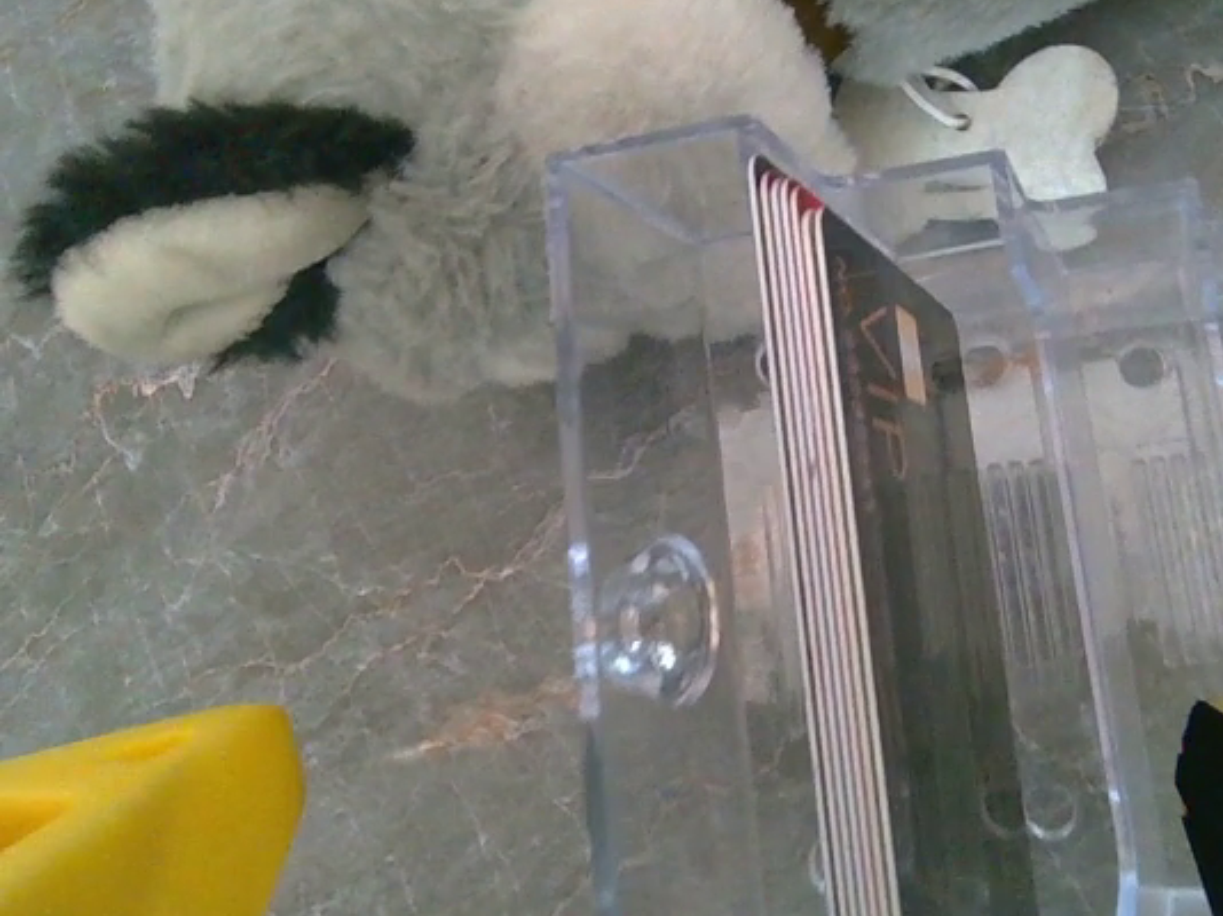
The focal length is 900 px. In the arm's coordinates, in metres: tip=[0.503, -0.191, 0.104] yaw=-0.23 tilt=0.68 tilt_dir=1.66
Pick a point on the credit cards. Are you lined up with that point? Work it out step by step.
Credit cards: at (882, 621)
Going straight down, the gripper lands at: (849, 669)
Gap right in the image ≈ 0.017 m
Gap up in the image ≈ 0.013 m
Image right, in the arm's axes = (cos(yaw), sin(yaw)) = (cos(-0.23), sin(-0.23)) = (0.974, -0.228)
Image up, in the arm's axes = (-sin(yaw), cos(yaw)) = (0.228, 0.974)
Move = gap right · image right + gap up · image up = 0.017 · (0.974, -0.228) + 0.013 · (0.228, 0.974) = (0.020, 0.009) m
Target = tip + move = (0.503, -0.191) + (0.020, 0.009) = (0.523, -0.182) m
Length of the move = √(0.020² + 0.009²) = 0.022 m
Lined up (within 0.02 m)? 0.022 ≥ 0.02, so no
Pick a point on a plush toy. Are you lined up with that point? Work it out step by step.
Plush toy: at (461, 117)
Going straight down, the gripper lands at: (849, 669)
Gap right in the image ≈ -0.033 m
Gap up in the image ≈ 0.074 m
Image right, in the arm's axes = (cos(yaw), sin(yaw)) = (cos(-0.23), sin(-0.23)) = (0.974, -0.228)
Image up, in the arm's axes = (-sin(yaw), cos(yaw)) = (0.228, 0.974)
Move = gap right · image right + gap up · image up = -0.033 · (0.974, -0.228) + 0.074 · (0.228, 0.974) = (-0.015, 0.080) m
Target = tip + move = (0.503, -0.191) + (-0.015, 0.080) = (0.488, -0.111) m
Length of the move = √((-0.015)² + 0.080²) = 0.081 m
Lined up (within 0.02 m)? 0.081 ≥ 0.02, so no
